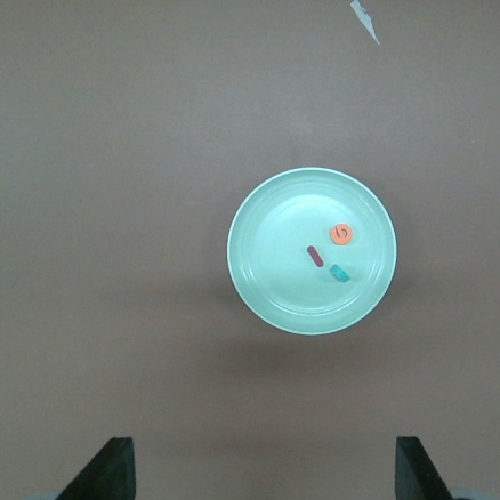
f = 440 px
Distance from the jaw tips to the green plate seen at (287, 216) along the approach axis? About 0.374 m, forward only.
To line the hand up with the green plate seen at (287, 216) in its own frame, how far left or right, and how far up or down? It's 0.001 m right and 0.105 m up in the gripper's frame.
